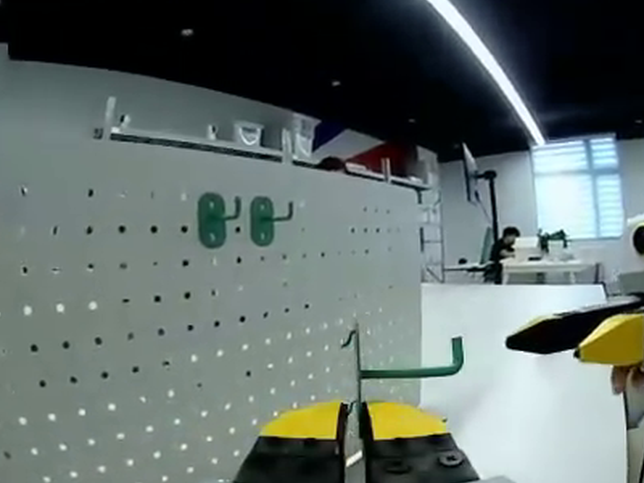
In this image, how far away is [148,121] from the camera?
8.170 ft

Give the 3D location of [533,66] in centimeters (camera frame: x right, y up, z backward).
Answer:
(228.7, 194.0, -285.2)

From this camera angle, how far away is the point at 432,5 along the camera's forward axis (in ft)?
5.93

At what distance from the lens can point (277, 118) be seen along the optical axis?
350.0cm

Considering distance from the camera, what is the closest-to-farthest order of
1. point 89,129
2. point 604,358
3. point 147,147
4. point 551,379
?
point 604,358 → point 147,147 → point 551,379 → point 89,129

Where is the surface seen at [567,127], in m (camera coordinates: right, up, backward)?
(3.984, 1.885, -4.294)

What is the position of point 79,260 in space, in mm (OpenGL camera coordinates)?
(-167, -12, -191)

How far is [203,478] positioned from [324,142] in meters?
4.17

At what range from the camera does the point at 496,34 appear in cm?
242.6

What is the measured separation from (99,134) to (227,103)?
1.32m

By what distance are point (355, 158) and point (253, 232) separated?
4395mm

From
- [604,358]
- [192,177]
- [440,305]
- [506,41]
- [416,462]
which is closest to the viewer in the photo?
[416,462]

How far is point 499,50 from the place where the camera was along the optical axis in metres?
2.68

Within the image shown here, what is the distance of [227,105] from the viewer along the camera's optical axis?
10.050 feet

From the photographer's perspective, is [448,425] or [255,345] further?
[448,425]

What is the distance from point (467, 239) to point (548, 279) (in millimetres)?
1659

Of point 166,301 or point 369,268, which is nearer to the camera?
point 166,301

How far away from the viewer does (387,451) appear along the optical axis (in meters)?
0.07

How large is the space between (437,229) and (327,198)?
4.79 meters

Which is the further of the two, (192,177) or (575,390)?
(575,390)

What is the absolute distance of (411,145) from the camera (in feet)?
16.76

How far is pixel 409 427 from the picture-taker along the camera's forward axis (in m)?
0.08

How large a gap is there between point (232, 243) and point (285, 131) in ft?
8.70
